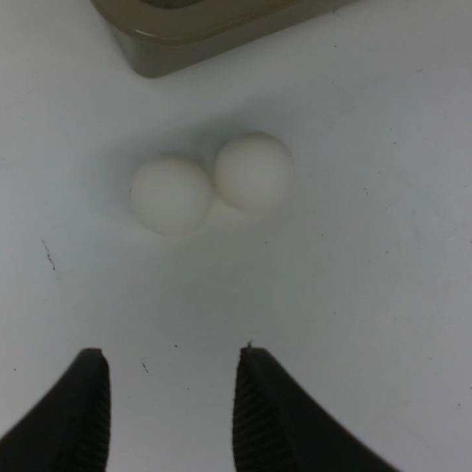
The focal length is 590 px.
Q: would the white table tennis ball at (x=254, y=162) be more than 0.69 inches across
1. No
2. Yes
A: 2. Yes
